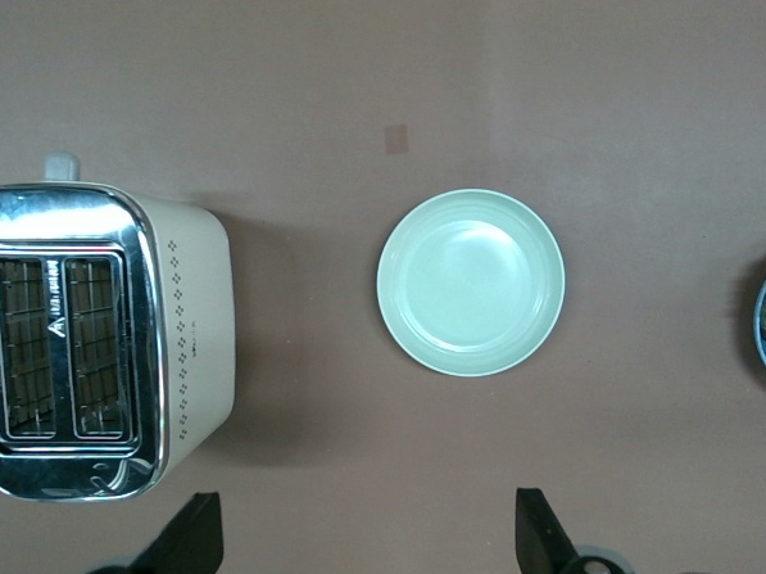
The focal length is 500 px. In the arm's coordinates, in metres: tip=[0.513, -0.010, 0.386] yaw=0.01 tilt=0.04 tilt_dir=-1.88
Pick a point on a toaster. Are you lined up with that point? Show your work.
Toaster: pixel (84, 294)
Going straight down, the gripper lands at: (398, 327)
Gap right in the image ~ -0.243 m
Gap up in the image ~ 0.053 m
Image right, in the arm's axes = (cos(yaw), sin(yaw)) = (cos(0.01), sin(0.01)) = (1.000, 0.010)
Image up, in the arm's axes = (-sin(yaw), cos(yaw)) = (-0.010, 1.000)
Move = gap right * image right + gap up * image up = -0.243 * (1.000, 0.010) + 0.053 * (-0.010, 1.000) = (-0.244, 0.051) m
New position = tip + move = (0.513, -0.010) + (-0.244, 0.051) = (0.269, 0.041) m
Distance to move = sqrt((-0.244)**2 + 0.051**2) = 0.249 m
Lined up (within 0.02 m)? 0.249 >= 0.02, so no
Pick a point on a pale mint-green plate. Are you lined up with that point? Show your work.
Pale mint-green plate: pixel (471, 269)
Going straight down, the gripper lands at: (398, 327)
Gap right in the image ~ 0.080 m
Gap up in the image ~ 0.060 m
Image right, in the arm's axes = (cos(yaw), sin(yaw)) = (cos(0.01), sin(0.01)) = (1.000, 0.010)
Image up, in the arm's axes = (-sin(yaw), cos(yaw)) = (-0.010, 1.000)
Move = gap right * image right + gap up * image up = 0.080 * (1.000, 0.010) + 0.060 * (-0.010, 1.000) = (0.079, 0.061) m
New position = tip + move = (0.513, -0.010) + (0.079, 0.061) = (0.592, 0.051) m
Distance to move = sqrt(0.079**2 + 0.061**2) = 0.100 m
Lined up (within 0.02 m)? 0.100 >= 0.02, so no
